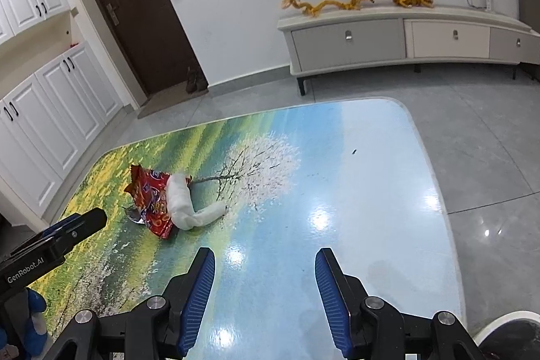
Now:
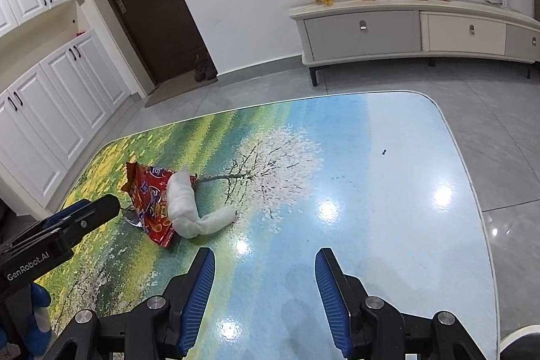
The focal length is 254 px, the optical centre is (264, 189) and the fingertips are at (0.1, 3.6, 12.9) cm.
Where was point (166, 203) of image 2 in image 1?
[165, 201]
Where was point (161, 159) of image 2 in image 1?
[158, 164]
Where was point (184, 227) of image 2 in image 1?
[182, 220]
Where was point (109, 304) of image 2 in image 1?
[113, 292]
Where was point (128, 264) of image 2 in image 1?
[131, 256]
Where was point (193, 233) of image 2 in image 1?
[190, 225]
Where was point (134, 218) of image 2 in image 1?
[136, 216]
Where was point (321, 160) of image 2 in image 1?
[299, 161]
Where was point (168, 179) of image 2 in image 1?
[167, 180]
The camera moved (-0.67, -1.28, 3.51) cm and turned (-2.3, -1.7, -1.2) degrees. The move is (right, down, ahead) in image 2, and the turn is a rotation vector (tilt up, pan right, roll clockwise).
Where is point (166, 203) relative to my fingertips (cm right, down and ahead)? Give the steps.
In image 1: (165, 201)
Lens distortion: small
With the camera's turn undone = (165, 201) rotated by (2.3, 1.7, 1.2) degrees = (174, 189)
Disparity in y = 189 - 203 = -14 px
Pixels from centre = 189 - 189 = 0 px
Depth = (focal length × move down - pixels from centre × move ahead) / disparity = (254 × (-1.28) - 0 × 3.51) / (-14) = (-325.12 - 0) / (-14) = -325.12 / (-14) = 23.2 cm
Right of the camera ≈ -9.5 cm
Down from the camera ≈ 1.3 cm
From the fingertips = (right, down, depth) - fingertips = (-9.5, 1.3, 23.2) - (0.1, 3.6, 12.9) = (-9.6, -2.3, 10.3) cm
Would the fingertips close on that exact spot? no
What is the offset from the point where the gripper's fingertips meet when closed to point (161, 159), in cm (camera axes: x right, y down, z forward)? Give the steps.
In image 1: (158, 164)
Lens distortion: small
With the camera's turn undone = (158, 164) rotated by (2.3, 1.7, 1.2) degrees = (167, 152)
Disparity in y = 152 - 159 = -7 px, too small to triangulate
Depth by eye ≈ 31.9 cm
Right of the camera ≈ -13.9 cm
Down from the camera ≈ -4.1 cm
From the fingertips = (right, down, depth) - fingertips = (-13.9, -4.1, 31.9) - (0.1, 3.6, 12.9) = (-14.0, -7.7, 19.0) cm
Would the fingertips close on that exact spot? no
